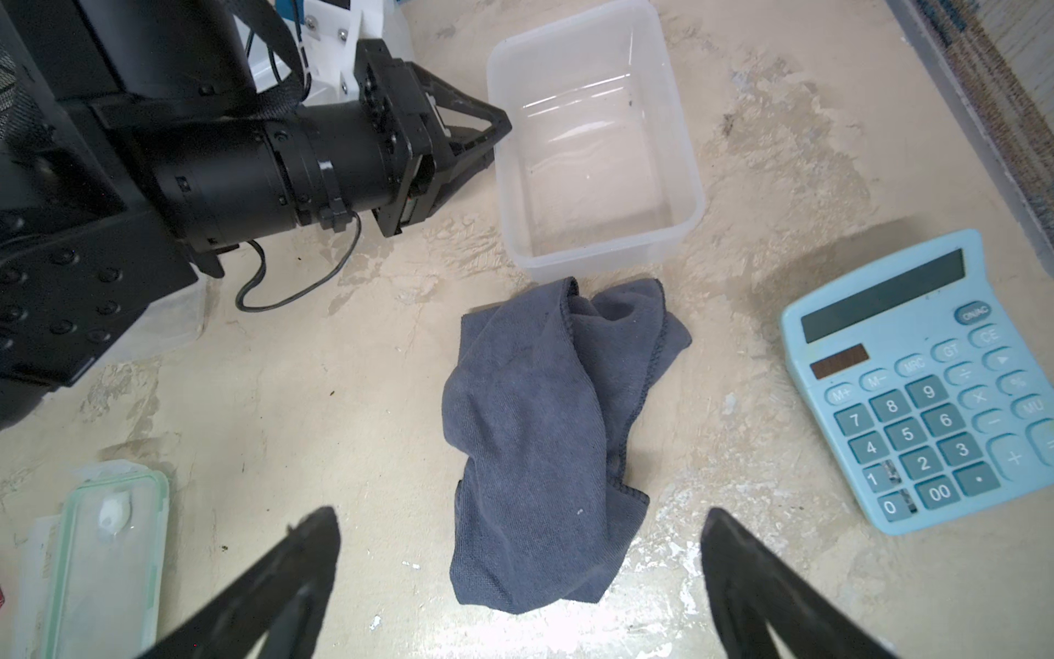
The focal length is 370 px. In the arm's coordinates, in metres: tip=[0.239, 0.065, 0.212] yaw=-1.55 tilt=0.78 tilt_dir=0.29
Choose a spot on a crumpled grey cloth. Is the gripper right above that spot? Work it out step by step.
Crumpled grey cloth: at (541, 433)
Where the gripper would land: (583, 482)
Error right in the picture ~ -0.027 m
Error up in the picture ~ 0.029 m
Picture right, in the arm's axes = (cos(yaw), sin(yaw)) = (cos(-1.55), sin(-1.55)) = (0.021, -1.000)
Picture up, in the arm's axes = (-sin(yaw), cos(yaw)) = (1.000, 0.021)
Move = error right * picture right + error up * picture up = -0.027 * (0.021, -1.000) + 0.029 * (1.000, 0.021) = (0.028, 0.028) m
Goal = tip + move = (0.239, 0.065) + (0.028, 0.028) = (0.267, 0.093) m
Distance to move = sqrt(0.028**2 + 0.028**2) = 0.040 m
Lined up (within 0.02 m)? 0.040 >= 0.02, so no
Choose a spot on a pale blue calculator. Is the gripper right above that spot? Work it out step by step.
Pale blue calculator: at (924, 377)
Where the gripper would land: (583, 482)
Error right in the picture ~ 0.216 m
Error up in the picture ~ 0.062 m
Picture right, in the arm's axes = (cos(yaw), sin(yaw)) = (cos(-1.55), sin(-1.55)) = (0.021, -1.000)
Picture up, in the arm's axes = (-sin(yaw), cos(yaw)) = (1.000, 0.021)
Move = error right * picture right + error up * picture up = 0.216 * (0.021, -1.000) + 0.062 * (1.000, 0.021) = (0.067, -0.215) m
Goal = tip + move = (0.239, 0.065) + (0.067, -0.215) = (0.306, -0.150) m
Distance to move = sqrt(0.067**2 + (-0.215)**2) = 0.225 m
Lined up (within 0.02 m)? 0.225 >= 0.02, so no
